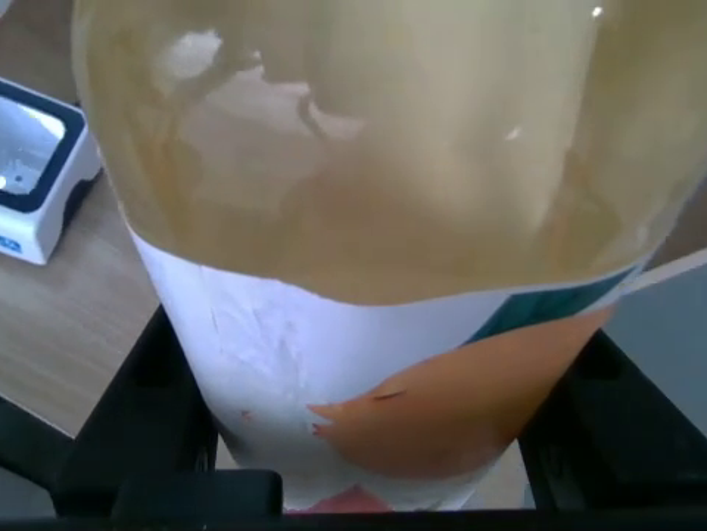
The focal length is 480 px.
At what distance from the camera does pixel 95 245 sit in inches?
14.62

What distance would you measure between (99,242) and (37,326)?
8.0cm

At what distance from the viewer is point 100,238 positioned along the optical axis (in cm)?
37.5

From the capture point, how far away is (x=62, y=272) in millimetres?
356

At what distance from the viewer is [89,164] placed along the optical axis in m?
0.352

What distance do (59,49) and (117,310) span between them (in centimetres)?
25.5

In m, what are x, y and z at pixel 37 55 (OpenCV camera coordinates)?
(-0.285, -0.190, 0.405)

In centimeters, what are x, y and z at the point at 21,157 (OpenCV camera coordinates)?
(-23.6, -7.7, 31.9)

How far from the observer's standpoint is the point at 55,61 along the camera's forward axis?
1.337 feet

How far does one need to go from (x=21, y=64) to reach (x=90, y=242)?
0.594ft

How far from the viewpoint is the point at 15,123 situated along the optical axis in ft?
1.067

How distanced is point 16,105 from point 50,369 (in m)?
0.194

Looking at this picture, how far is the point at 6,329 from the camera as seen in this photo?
323mm

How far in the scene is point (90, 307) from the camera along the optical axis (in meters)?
0.352

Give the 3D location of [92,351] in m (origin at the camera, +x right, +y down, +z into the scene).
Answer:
(-0.193, 0.064, 0.337)

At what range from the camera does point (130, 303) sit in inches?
14.29
